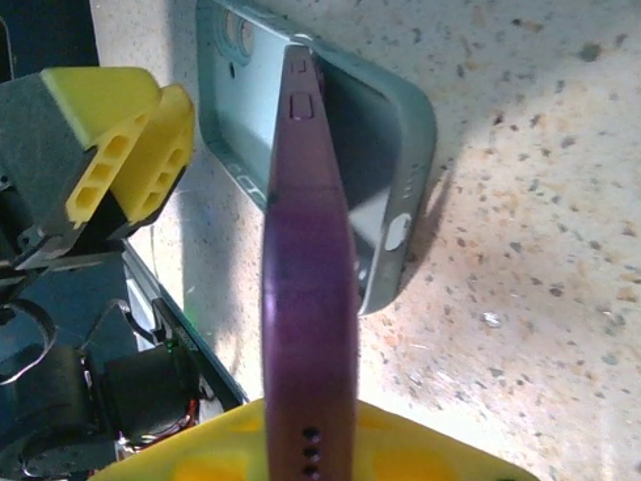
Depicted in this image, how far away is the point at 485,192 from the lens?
0.391ft

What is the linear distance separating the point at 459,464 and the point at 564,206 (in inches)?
2.25

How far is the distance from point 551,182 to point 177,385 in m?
0.34

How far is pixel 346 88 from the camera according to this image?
14.3 cm

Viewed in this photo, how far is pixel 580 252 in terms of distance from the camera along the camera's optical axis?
0.10 meters

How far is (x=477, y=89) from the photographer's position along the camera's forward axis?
11.5 centimetres

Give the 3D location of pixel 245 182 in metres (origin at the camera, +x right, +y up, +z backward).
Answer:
(-0.034, 0.026, -0.230)

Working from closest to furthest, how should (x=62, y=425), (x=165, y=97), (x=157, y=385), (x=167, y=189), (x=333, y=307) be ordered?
(x=333, y=307) → (x=165, y=97) → (x=167, y=189) → (x=62, y=425) → (x=157, y=385)

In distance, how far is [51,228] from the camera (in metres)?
0.19

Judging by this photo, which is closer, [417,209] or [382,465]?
[382,465]

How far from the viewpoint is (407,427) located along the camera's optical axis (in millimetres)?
78

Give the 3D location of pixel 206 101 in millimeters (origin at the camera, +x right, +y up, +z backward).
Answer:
(-57, 69, -252)

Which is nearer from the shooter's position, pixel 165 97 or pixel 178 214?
pixel 165 97

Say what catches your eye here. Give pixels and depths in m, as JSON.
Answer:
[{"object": "case", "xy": [389, 184], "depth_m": 0.134}]

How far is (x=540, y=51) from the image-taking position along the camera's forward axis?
10.0 cm

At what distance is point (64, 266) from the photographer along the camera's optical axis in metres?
0.22

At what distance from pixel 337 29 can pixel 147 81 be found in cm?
8.3

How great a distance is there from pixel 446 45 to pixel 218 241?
0.686 feet
